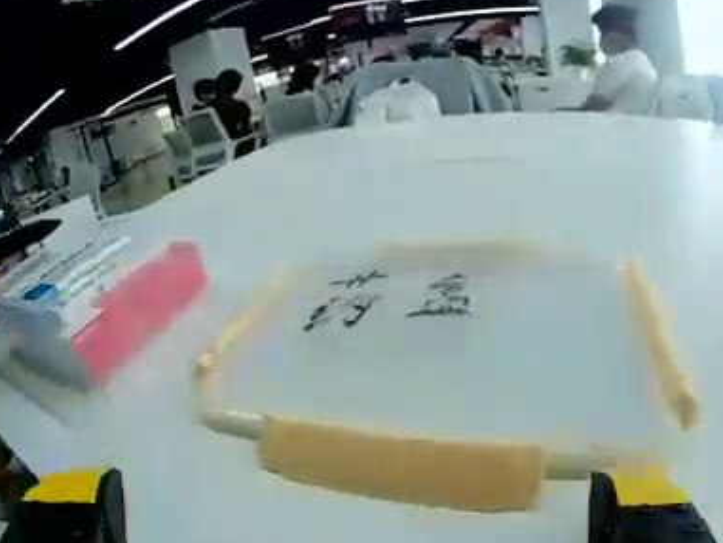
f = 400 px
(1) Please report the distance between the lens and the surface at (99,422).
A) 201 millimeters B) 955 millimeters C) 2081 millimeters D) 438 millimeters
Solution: A
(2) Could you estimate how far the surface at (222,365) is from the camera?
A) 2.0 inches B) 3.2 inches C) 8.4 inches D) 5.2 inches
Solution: C
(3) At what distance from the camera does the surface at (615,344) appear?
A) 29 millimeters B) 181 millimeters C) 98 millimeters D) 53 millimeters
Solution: B
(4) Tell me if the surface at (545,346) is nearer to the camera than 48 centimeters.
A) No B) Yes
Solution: B
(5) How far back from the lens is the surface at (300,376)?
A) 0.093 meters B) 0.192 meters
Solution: B
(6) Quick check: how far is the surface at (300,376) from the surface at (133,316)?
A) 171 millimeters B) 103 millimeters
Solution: A
